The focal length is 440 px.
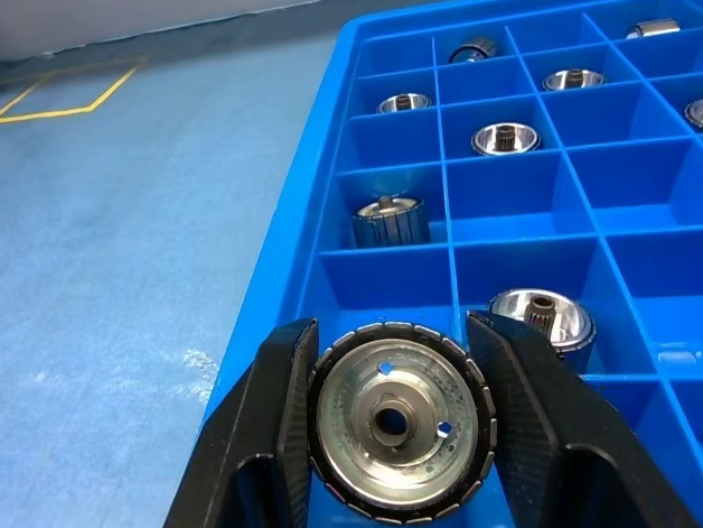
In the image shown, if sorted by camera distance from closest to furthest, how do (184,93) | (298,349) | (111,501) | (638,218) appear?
(298,349) → (111,501) → (638,218) → (184,93)

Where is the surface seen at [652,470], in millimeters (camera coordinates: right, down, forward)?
(40, 28, 59)

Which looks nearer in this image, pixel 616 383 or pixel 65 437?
pixel 616 383

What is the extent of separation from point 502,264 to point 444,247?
22mm

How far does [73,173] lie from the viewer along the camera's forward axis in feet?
1.244

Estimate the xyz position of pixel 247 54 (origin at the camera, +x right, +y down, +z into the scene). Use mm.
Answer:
(-119, -241, 508)

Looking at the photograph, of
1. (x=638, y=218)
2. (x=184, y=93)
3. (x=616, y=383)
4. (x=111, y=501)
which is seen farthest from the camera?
(x=184, y=93)

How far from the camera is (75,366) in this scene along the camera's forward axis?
0.215 meters

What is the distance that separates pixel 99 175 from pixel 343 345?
355 millimetres

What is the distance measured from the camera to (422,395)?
0.286 feet

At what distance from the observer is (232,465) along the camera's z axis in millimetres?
61

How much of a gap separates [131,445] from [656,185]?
0.249 meters

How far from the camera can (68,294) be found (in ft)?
0.844

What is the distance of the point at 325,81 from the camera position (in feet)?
0.803

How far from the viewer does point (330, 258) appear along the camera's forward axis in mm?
171

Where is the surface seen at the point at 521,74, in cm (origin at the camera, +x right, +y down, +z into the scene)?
(9.8, -10.9, 25.4)

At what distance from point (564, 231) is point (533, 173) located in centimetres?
3.0

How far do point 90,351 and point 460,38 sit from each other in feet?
0.982

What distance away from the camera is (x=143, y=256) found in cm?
27.4

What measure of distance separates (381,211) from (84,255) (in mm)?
208

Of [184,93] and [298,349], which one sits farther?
[184,93]

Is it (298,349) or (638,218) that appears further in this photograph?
(638,218)

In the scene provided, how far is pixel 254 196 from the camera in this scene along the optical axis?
0.982 ft
